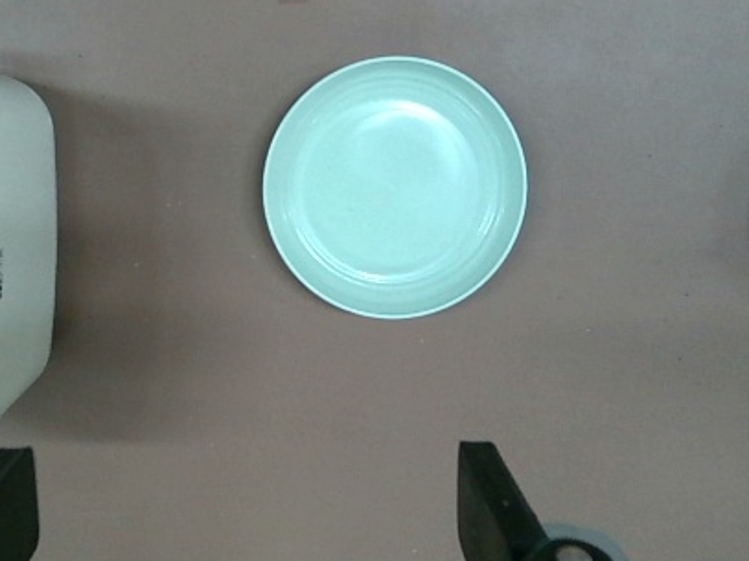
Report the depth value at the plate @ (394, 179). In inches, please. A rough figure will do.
22 inches.

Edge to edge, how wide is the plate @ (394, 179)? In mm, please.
199 millimetres.

